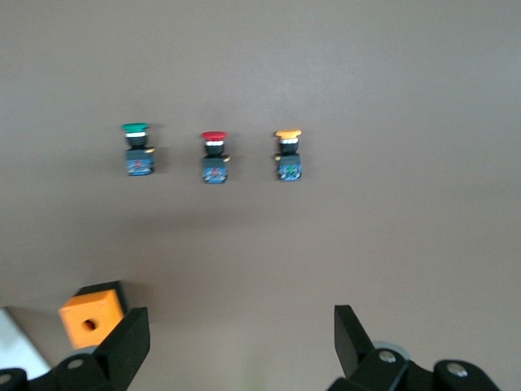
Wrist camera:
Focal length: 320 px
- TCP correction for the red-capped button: left 6 centimetres, up 11 centimetres
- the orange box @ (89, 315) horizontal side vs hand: left
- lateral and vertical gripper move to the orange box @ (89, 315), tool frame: left 26 centimetres, down 17 centimetres
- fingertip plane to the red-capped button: 33 centimetres
